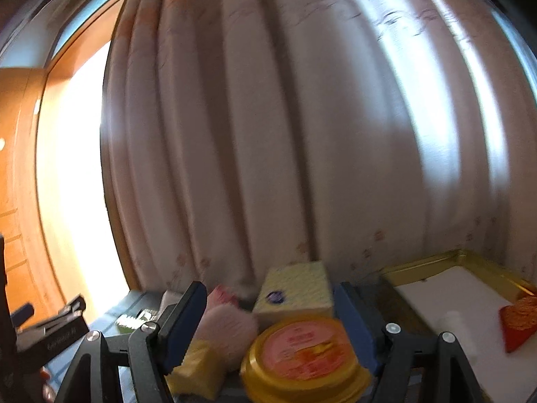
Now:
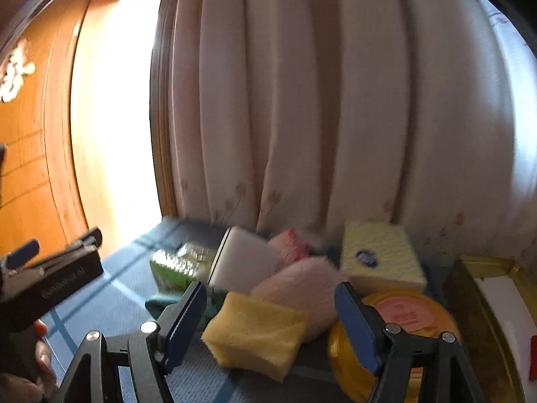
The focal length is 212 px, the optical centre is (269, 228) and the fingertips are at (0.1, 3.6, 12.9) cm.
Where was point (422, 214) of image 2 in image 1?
[336, 244]
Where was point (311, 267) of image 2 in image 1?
[218, 312]
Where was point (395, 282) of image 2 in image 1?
[299, 310]
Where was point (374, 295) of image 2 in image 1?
[276, 325]
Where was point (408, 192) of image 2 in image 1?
[318, 230]
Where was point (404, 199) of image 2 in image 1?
[316, 236]
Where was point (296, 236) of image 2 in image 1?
[224, 291]
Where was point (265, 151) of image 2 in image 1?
[191, 225]
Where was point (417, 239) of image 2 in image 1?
[339, 268]
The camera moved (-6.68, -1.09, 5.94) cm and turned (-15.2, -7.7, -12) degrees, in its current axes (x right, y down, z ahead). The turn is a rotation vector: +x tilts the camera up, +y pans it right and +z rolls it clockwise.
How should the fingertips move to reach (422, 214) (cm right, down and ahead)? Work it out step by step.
Match in image 1: (336, 244)
Lens distortion: too large to triangulate
Estimated depth ≈ 24.7 cm
Right of the camera ≈ 21.9 cm
Down from the camera ≈ -1.9 cm
From the fingertips = (right, down, depth) - fingertips = (21.9, -1.9, 24.7) - (0.1, 3.6, 12.9) = (21.8, -5.5, 11.8) cm
Is that point where the fingertips would close? no
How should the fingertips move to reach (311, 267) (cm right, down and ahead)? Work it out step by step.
Match in image 1: (218, 312)
Lens distortion: too large to triangulate
Estimated depth ≈ 16.1 cm
Right of the camera = (x - centre x) · depth / focal length = (311 - 269) · 16.1 / 212 = 3.2 cm
Down from the camera = (y - centre y) · depth / focal length = (267 - 228) · 16.1 / 212 = 3.0 cm
From the fingertips = (right, down, depth) - fingertips = (3.2, 3.0, 16.1) - (0.1, 3.6, 12.9) = (3.1, -0.6, 3.2) cm
Is that point where the fingertips would close? no
